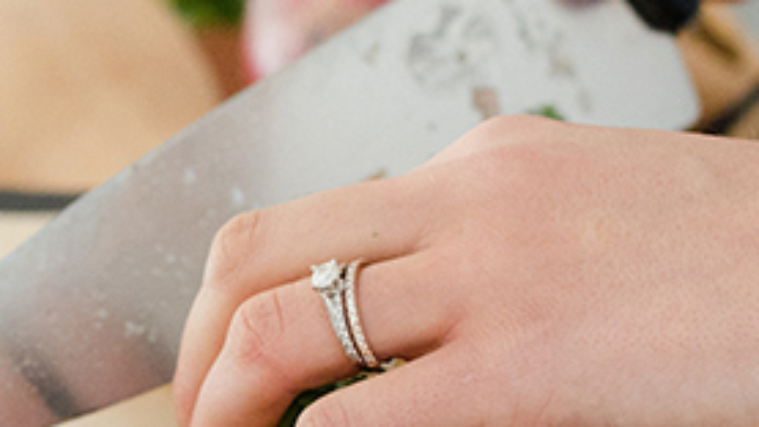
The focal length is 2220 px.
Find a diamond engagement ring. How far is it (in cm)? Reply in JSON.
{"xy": [343, 310], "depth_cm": 37.9}
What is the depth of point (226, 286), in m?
0.394
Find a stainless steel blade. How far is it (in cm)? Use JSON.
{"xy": [256, 160], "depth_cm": 45.3}
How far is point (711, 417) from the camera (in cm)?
38.1
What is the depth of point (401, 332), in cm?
38.0
